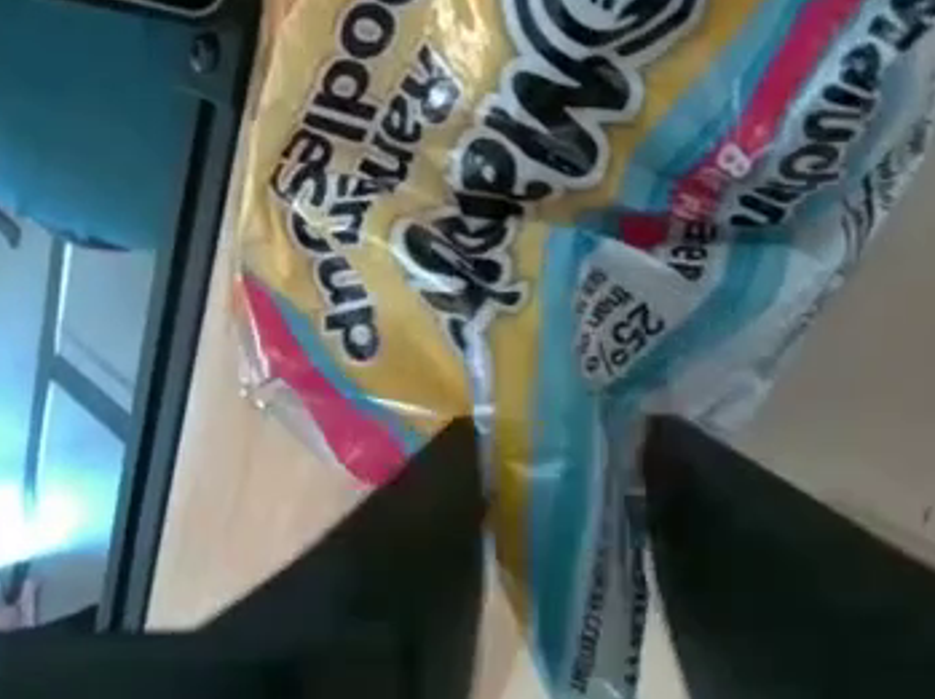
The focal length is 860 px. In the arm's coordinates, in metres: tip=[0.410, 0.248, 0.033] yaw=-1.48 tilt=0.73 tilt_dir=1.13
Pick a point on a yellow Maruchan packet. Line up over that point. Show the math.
Yellow Maruchan packet: at (596, 103)
Spot straight below the gripper: (582, 454)
Gap right in the picture ≈ 0.014 m
Gap up in the picture ≈ 0.039 m
Picture right, in the arm's axes = (cos(yaw), sin(yaw)) = (cos(-1.48), sin(-1.48)) = (0.091, -0.996)
Picture up, in the arm's axes = (-sin(yaw), cos(yaw)) = (0.996, 0.091)
Move = gap right * picture right + gap up * picture up = 0.014 * (0.091, -0.996) + 0.039 * (0.996, 0.091) = (0.040, -0.010) m
Target = tip + move = (0.410, 0.248) + (0.040, -0.010) = (0.450, 0.238) m
Distance to move = sqrt(0.040^2 + (-0.010)^2) = 0.041 m
Lined up before the move (within 0.02 m)? 0.041 >= 0.02, so no
